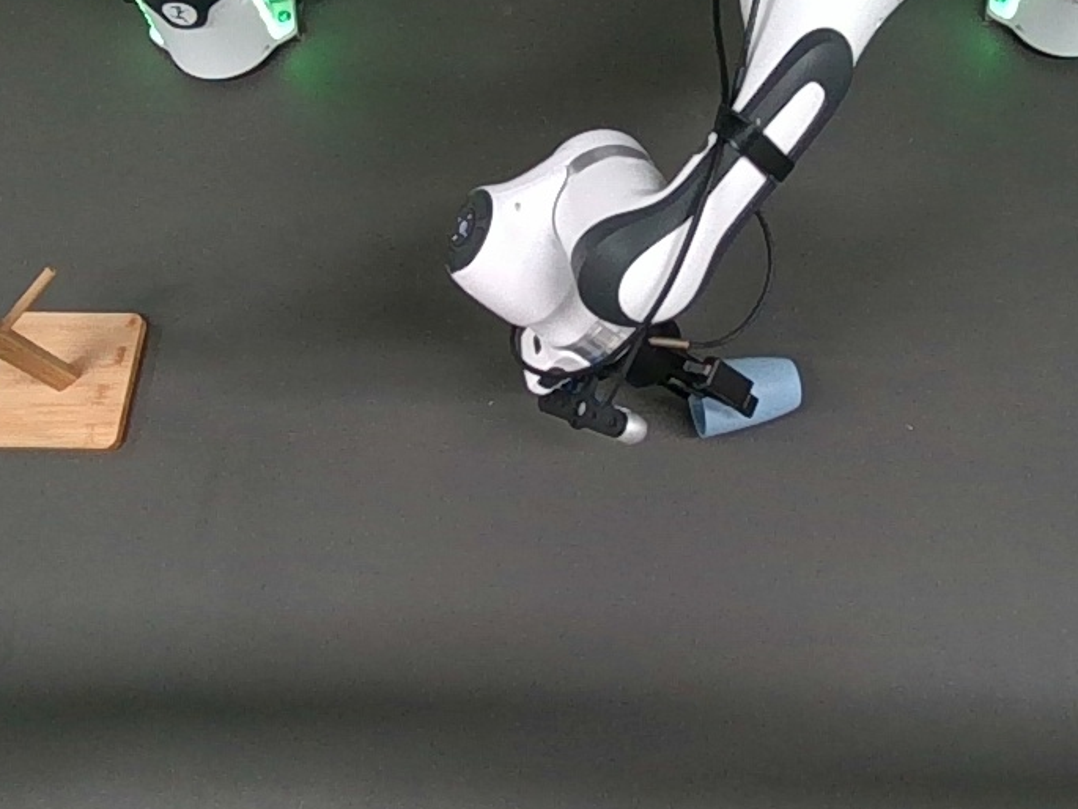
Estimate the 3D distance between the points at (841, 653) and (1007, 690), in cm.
15.9
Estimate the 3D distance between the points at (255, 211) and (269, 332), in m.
0.16
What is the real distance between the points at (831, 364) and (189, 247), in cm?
74.3
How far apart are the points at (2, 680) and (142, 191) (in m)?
0.56
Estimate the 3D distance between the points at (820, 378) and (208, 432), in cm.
66.1
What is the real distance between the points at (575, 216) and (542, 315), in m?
0.10
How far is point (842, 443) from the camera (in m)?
1.07
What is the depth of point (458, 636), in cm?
102.3
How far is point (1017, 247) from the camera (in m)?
1.14
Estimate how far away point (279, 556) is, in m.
1.05
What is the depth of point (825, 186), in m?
1.18
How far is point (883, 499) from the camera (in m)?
1.05
